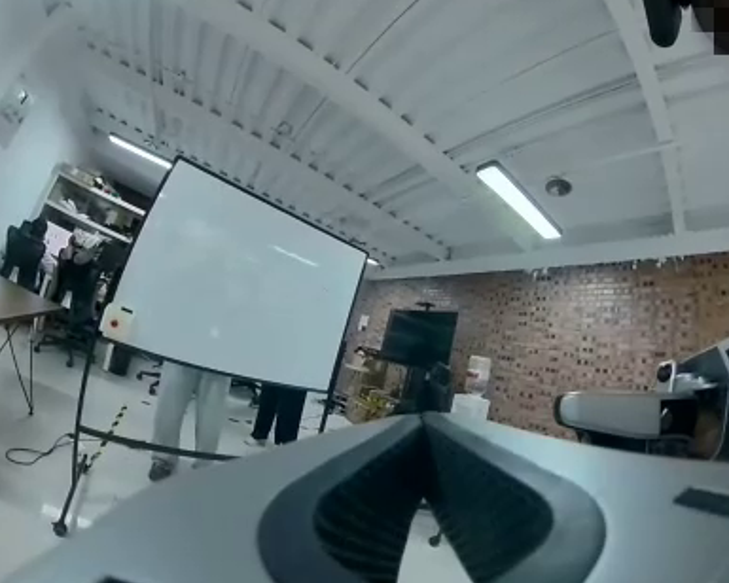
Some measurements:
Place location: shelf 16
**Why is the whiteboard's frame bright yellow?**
It isn't; the frame is black.

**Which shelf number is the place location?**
Shelf 16

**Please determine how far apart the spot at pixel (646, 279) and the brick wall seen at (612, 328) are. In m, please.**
0.79

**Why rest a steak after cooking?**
Resting helps the meat keep its juices when it is cut.

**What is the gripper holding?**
Nothing

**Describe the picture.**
A tilted wide-angle view of a workspace shows a whiteboard on a wheeled stand with people's legs visible below it, a brick wall, a dark screen and ceiling lights.

